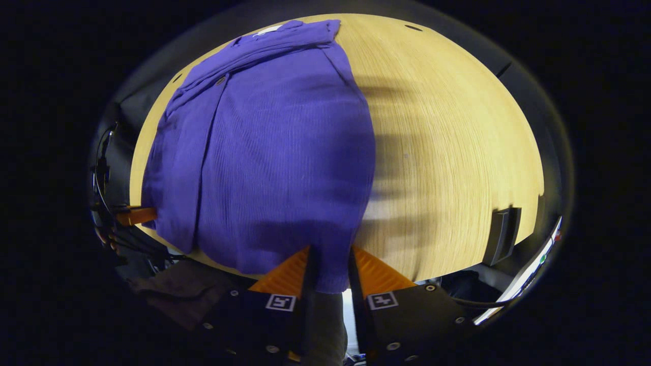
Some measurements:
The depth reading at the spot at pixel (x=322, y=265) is 12 cm.
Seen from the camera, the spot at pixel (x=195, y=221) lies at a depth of 13 cm.
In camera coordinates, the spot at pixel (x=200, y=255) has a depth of 14 cm.
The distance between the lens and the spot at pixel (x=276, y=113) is 14 cm.
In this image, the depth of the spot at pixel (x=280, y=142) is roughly 13 cm.
